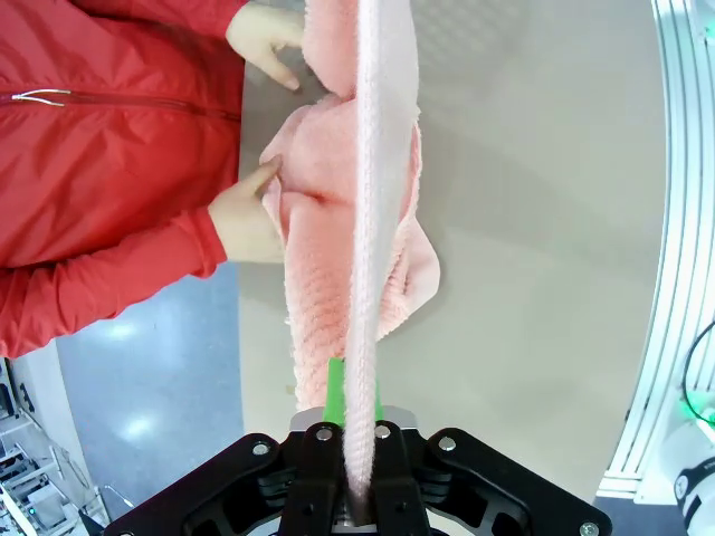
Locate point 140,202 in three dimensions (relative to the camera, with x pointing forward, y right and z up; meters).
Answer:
(0.461, -0.276, 0.091)

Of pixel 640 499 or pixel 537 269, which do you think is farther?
pixel 640 499

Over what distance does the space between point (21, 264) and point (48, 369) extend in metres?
3.503

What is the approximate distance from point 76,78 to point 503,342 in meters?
0.598

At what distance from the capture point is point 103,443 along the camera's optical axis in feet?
8.532

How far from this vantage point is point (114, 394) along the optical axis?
2351 millimetres

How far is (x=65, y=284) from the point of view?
400 mm

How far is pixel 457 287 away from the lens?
501 mm

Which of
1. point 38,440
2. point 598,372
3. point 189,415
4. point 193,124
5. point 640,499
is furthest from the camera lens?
point 38,440

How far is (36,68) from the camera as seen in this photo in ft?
0.941

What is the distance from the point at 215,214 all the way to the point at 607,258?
0.470 meters

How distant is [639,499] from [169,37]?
1083 millimetres

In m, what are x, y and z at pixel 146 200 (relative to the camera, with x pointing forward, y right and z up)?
(0.469, -0.270, 0.095)

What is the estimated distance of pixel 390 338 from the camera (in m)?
0.548

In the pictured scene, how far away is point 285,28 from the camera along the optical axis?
39.6cm

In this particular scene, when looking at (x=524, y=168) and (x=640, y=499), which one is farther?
(x=640, y=499)

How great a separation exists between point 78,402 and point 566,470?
3.450 m

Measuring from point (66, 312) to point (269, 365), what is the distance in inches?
13.04

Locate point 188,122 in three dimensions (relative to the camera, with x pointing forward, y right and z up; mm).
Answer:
(483, -225, 203)

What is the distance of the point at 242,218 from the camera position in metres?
0.459

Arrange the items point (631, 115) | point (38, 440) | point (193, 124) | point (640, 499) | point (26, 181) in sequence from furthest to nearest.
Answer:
point (38, 440) → point (640, 499) → point (193, 124) → point (631, 115) → point (26, 181)

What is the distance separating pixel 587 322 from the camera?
442 millimetres

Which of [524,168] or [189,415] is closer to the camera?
[524,168]
